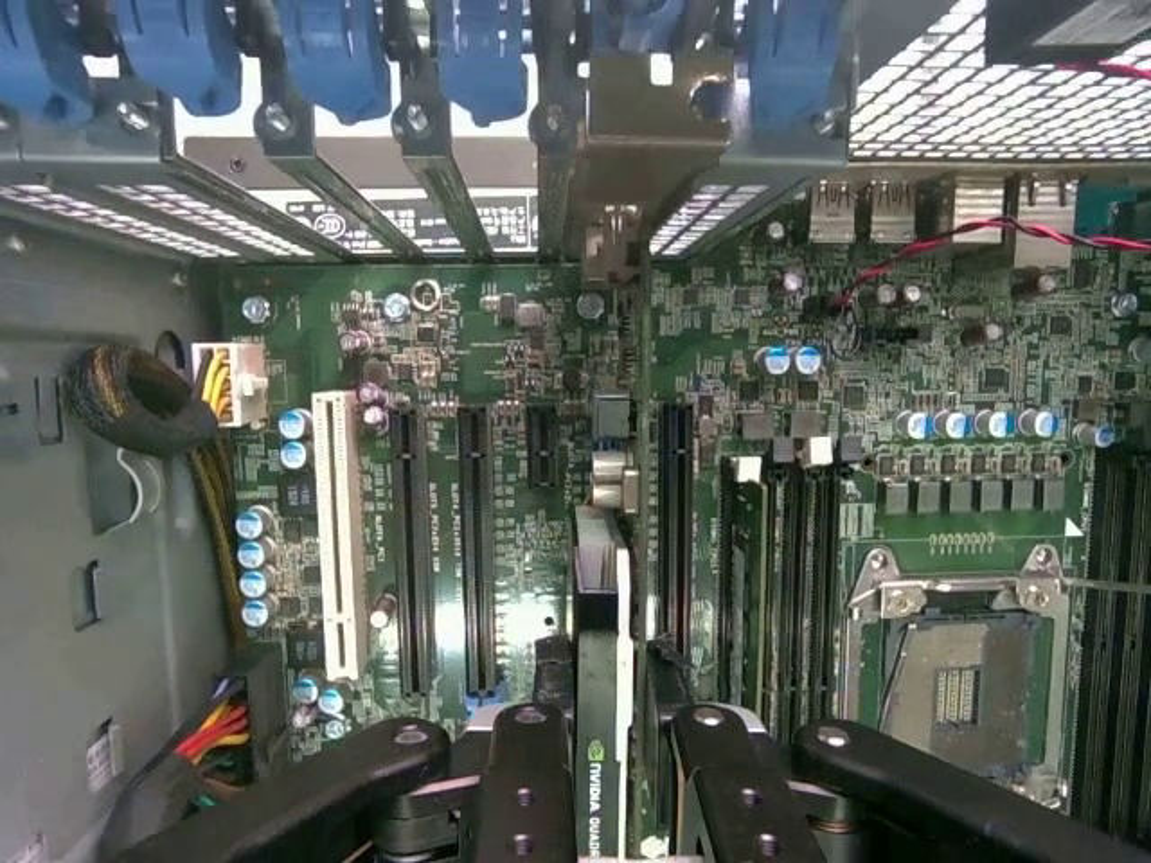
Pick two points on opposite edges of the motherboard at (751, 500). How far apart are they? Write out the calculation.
Physical span ≈ 27.5 cm
Endpoints: (235, 464), (1093, 525)
Apparent span = √((1093 − 235)² + (525 − 464)²) = 860 px
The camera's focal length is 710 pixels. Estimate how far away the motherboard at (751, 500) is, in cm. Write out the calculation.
Depth = focal length × physical span ÷ apparent span = 710 × 27.5 ÷ 860 = 22.7 cm
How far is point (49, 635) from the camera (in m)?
0.147
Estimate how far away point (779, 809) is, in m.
0.080
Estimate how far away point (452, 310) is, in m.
0.214
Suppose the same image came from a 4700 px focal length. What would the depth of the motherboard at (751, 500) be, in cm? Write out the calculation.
Depth = focal length × physical span ÷ apparent span = 4700 × 27.5 ÷ 860 = 150.3 cm
